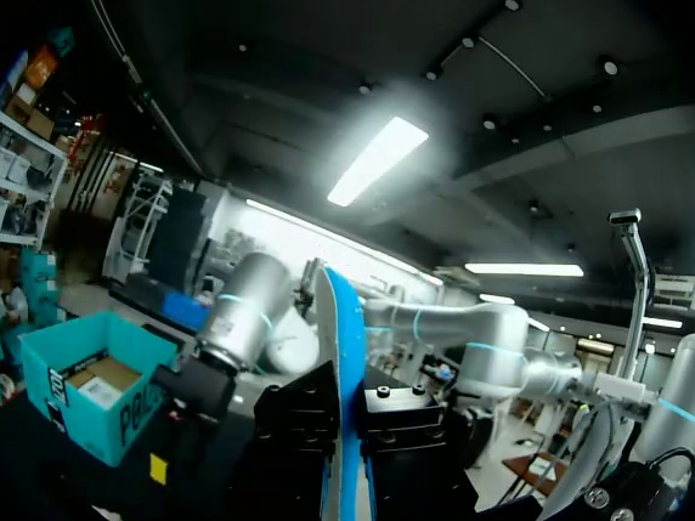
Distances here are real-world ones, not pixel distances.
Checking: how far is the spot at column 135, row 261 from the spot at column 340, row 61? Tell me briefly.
3.89 m
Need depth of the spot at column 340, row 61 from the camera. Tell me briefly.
I'd say 1.81 m.
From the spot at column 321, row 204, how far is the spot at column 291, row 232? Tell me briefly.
I'd say 0.76 m.
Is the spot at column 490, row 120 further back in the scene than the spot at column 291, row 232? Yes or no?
no
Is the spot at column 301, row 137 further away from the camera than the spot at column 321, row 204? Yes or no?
no
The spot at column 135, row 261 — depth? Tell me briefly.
3.00 m, roughly.
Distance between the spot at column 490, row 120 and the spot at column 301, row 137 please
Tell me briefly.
I'd say 2.34 m.
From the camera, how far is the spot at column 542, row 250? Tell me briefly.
Around 3.20 m.
